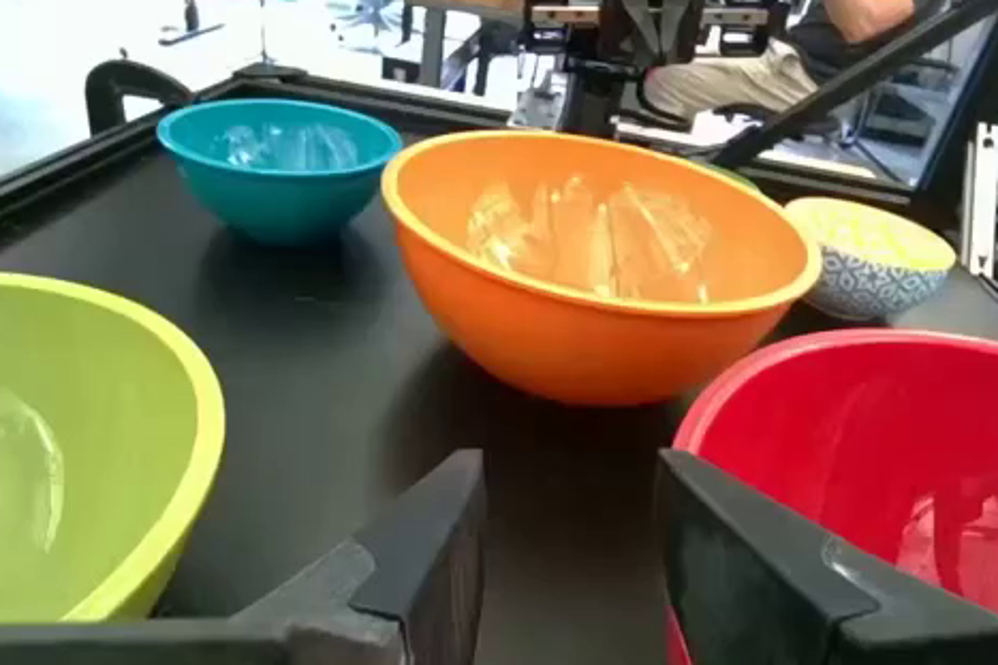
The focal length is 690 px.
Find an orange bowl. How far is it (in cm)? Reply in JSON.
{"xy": [612, 270], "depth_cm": 44.7}
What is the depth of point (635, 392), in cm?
34.3
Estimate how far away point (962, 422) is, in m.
0.263
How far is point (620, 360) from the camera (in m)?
0.315
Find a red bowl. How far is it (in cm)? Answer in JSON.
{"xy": [892, 428], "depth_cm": 26.6}
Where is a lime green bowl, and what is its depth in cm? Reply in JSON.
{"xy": [22, 407], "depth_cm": 26.0}
